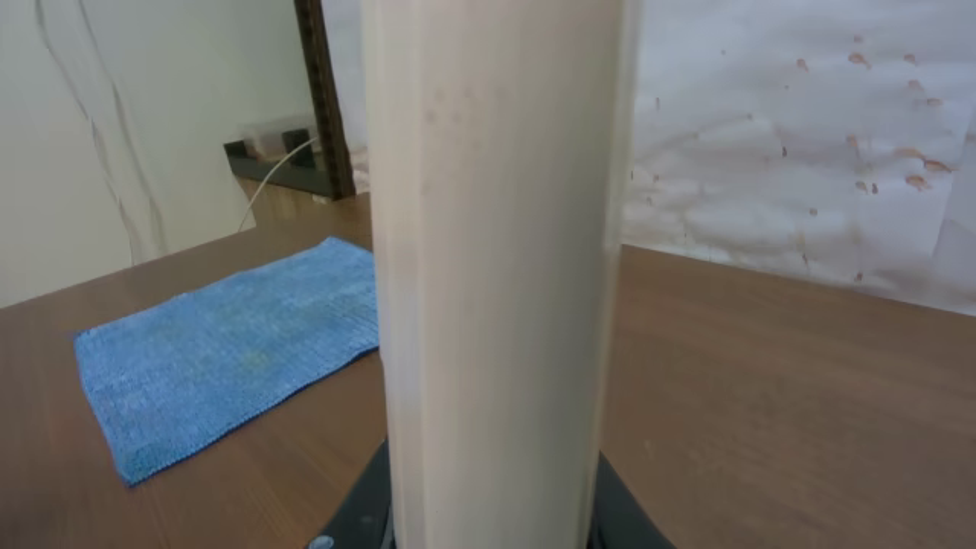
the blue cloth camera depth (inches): 16.4
